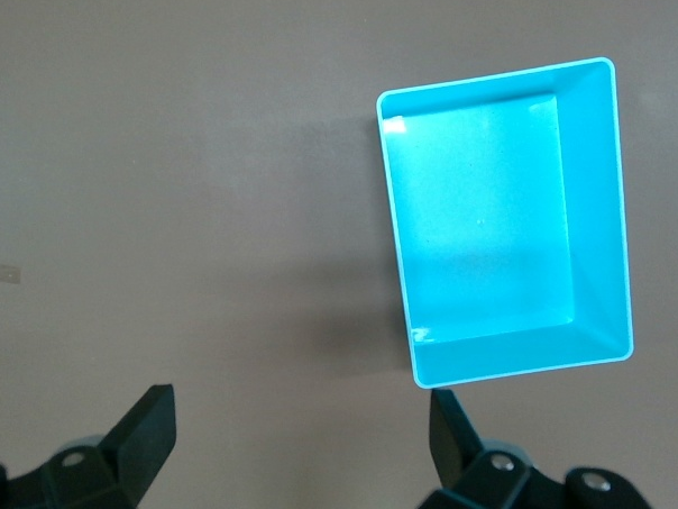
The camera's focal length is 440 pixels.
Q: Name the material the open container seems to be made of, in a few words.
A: plastic
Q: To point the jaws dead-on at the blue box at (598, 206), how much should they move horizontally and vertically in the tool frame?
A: 30.8 centimeters right, 6.1 centimeters up.
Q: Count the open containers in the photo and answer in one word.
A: one
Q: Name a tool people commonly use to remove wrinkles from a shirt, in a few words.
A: a clothes iron
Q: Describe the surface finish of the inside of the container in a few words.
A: smooth and slightly shiny
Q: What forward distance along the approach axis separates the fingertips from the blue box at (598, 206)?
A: 32.2 centimeters.
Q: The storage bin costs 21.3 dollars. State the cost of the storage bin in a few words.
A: 21.3 dollars
